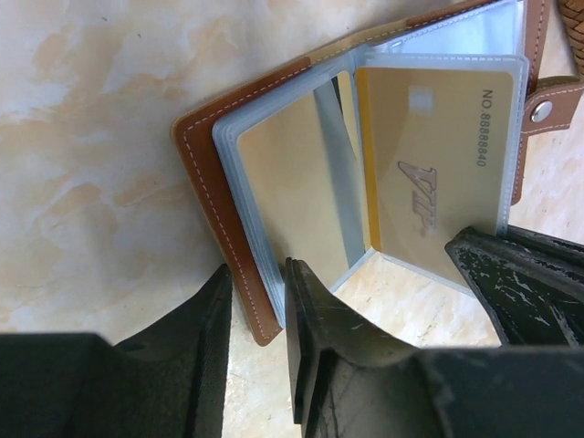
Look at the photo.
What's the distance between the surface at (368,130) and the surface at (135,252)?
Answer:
Somewhere around 0.096 meters.
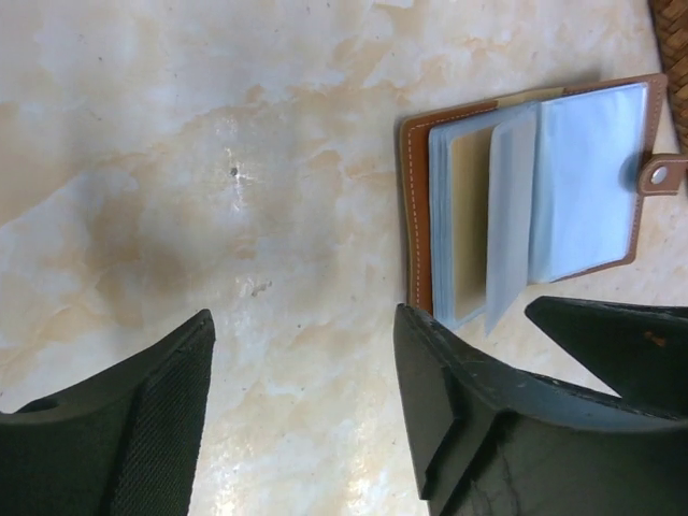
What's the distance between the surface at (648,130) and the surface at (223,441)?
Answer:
Somewhere around 0.255 meters.
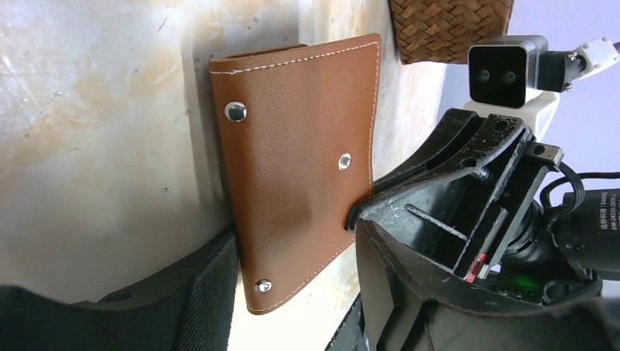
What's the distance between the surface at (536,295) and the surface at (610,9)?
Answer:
Somewhere around 0.486 meters.
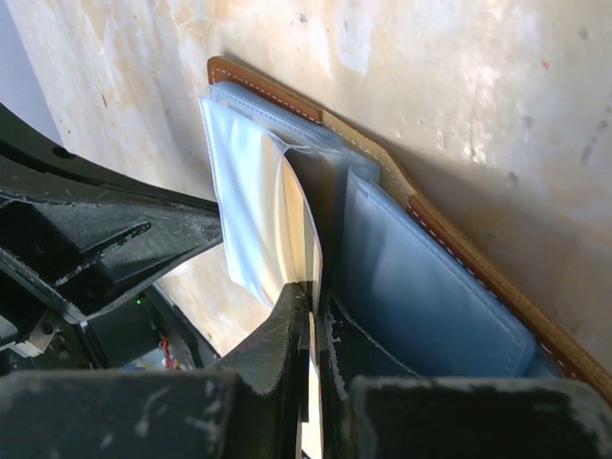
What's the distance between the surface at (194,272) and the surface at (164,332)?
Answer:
Somewhere around 0.152 meters.
